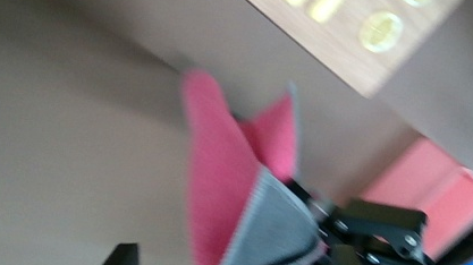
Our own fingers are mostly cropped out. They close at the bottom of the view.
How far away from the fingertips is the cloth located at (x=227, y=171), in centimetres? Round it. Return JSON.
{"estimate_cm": 17}
